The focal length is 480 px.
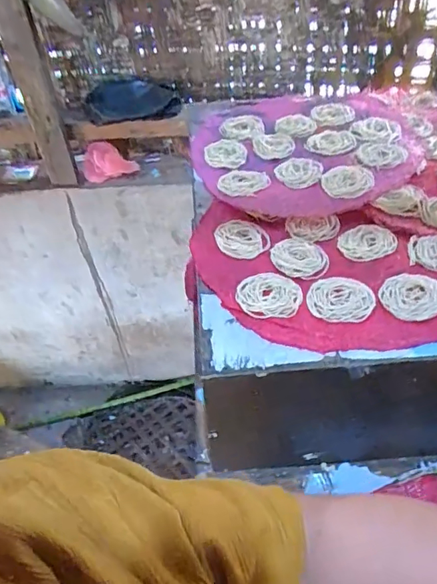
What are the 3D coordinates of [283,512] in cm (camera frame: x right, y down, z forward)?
(4.1, 14.0, 28.7)

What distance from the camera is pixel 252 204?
672 millimetres

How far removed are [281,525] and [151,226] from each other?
100.3 cm

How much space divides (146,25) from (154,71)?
8.6cm

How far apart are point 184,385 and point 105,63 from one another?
0.980 metres

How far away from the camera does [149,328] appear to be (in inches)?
57.98

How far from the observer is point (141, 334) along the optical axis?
148.8cm

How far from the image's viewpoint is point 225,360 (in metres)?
0.490

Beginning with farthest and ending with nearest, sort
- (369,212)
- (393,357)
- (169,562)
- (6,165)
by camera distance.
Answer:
(6,165)
(369,212)
(393,357)
(169,562)

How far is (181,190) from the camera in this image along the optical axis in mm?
1142

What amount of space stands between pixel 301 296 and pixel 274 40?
759 millimetres

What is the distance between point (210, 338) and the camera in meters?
0.508

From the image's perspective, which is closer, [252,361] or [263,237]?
[252,361]

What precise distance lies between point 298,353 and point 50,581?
1.128ft

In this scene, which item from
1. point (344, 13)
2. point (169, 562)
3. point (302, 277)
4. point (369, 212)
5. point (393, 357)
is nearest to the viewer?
point (169, 562)

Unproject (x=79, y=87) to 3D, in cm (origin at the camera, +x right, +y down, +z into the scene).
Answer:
(-30.8, -44.8, 113.5)

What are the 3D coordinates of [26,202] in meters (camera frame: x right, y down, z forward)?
(-0.441, -0.200, 1.143)

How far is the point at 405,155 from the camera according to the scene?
720mm

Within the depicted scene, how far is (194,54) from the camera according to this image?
3.637 feet

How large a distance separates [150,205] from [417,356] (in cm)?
81.7

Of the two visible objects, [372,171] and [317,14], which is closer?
[372,171]

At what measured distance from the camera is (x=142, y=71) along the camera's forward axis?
3.672 feet

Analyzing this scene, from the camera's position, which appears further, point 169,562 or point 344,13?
point 344,13
